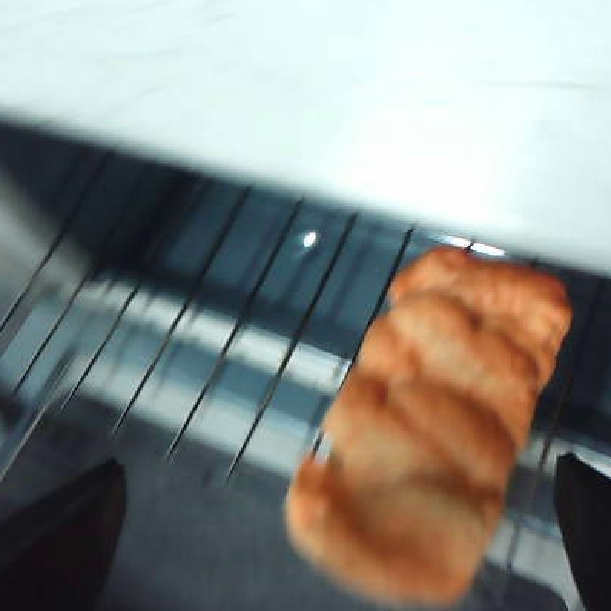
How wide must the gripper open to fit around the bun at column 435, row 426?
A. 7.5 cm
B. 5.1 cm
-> B
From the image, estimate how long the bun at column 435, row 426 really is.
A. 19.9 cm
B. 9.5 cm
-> B
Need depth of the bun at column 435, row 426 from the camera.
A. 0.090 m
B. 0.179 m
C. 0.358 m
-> B
